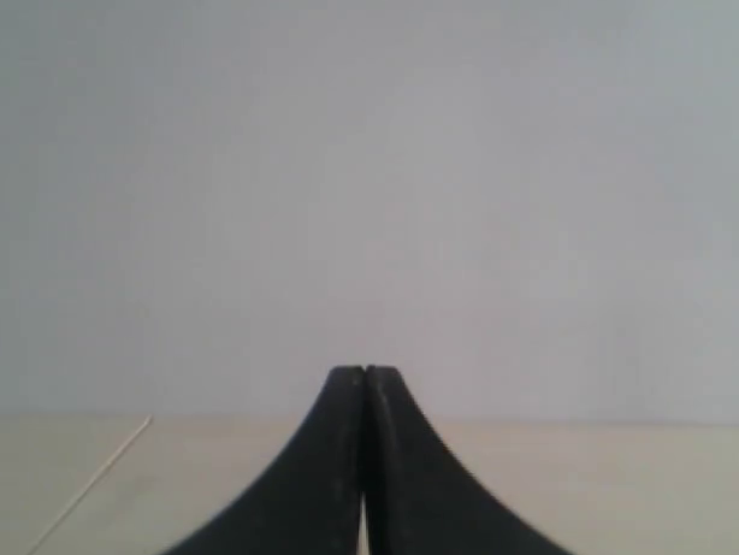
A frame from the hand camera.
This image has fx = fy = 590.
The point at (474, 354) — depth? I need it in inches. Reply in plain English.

The point at (474, 354) lies at roughly 27 inches from the camera.

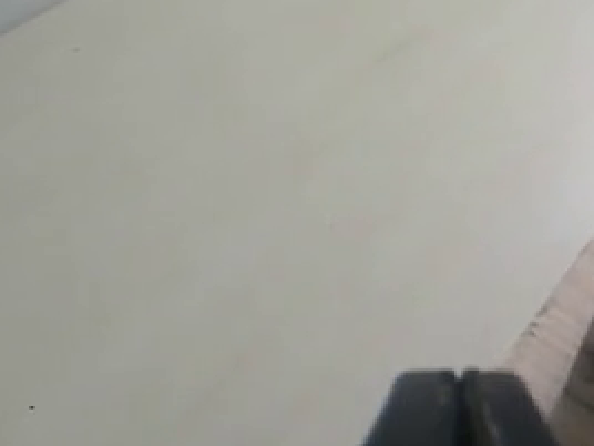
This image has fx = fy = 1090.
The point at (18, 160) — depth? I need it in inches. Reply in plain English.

The point at (18, 160) lies at roughly 19 inches from the camera.

